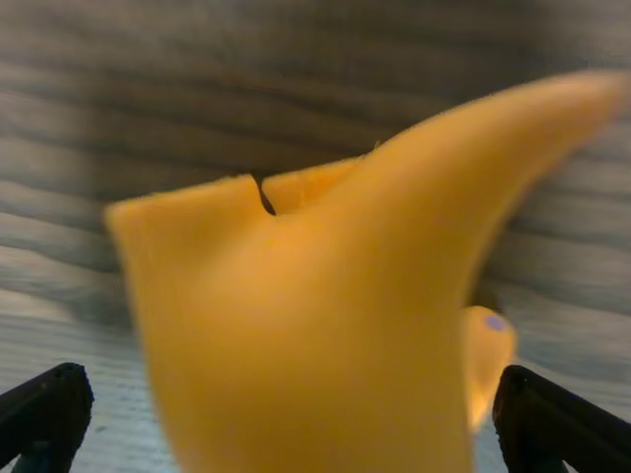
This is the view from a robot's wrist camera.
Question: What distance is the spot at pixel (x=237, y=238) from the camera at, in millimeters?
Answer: 109 mm

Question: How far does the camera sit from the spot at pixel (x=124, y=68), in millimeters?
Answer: 106 mm

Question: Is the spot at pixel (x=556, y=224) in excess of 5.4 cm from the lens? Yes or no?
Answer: yes

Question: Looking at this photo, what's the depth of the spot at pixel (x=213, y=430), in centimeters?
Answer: 12 cm

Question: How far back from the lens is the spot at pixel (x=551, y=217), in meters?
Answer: 0.12 m

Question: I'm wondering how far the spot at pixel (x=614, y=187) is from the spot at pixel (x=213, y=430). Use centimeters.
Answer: 12 cm

